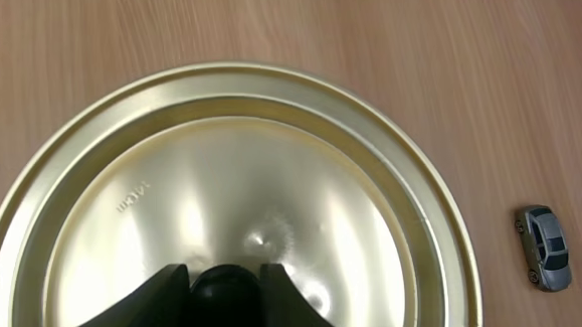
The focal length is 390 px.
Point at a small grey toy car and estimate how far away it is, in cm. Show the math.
Location: (546, 246)
Endpoints: (532, 205), (555, 290)
Apparent size = sqrt((555 - 532)**2 + (290 - 205)**2) = 88 px
Physical size ~ 6.7 cm
Distance from the camera = focal length * physical size / apparent size = 390 * 6.7 / 88 = 29.7 cm
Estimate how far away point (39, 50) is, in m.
0.281
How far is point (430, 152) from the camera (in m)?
0.320
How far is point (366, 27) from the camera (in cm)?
33.5
